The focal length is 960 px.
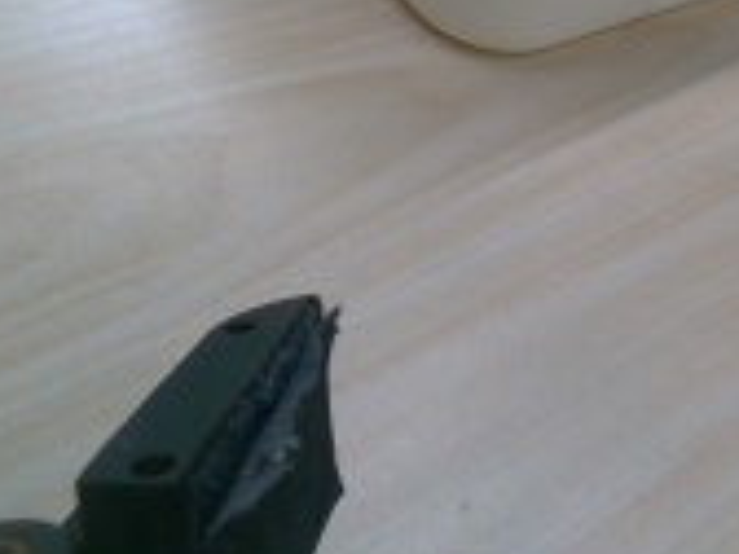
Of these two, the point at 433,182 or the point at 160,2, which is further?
the point at 160,2

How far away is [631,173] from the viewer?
0.214 metres

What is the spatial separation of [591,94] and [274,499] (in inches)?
6.69

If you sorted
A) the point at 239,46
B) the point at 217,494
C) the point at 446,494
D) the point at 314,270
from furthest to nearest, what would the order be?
the point at 239,46 → the point at 314,270 → the point at 446,494 → the point at 217,494

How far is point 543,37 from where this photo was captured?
8.89 inches

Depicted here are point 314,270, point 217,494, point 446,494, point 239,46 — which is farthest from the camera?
point 239,46

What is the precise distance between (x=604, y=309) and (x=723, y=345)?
0.026 metres

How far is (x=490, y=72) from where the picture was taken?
229mm

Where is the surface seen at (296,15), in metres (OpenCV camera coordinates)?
(-0.016, -0.062, 0.235)

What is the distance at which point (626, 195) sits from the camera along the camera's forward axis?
210 millimetres

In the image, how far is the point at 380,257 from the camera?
0.193 meters

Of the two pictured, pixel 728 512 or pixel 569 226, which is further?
pixel 569 226

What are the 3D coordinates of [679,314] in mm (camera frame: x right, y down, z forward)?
(64, 8, 191)

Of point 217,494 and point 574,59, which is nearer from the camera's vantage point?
point 217,494

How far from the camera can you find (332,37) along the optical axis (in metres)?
0.231

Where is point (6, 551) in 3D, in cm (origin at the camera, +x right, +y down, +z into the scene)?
(-2.5, 2.0, 7.2)

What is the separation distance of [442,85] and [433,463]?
3.84 inches

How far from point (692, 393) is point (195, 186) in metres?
0.107

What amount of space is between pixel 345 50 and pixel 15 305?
0.311 ft

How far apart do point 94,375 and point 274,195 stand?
52 millimetres

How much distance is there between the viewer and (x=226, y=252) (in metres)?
0.190

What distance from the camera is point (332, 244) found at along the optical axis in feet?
0.635

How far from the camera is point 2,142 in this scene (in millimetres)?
201
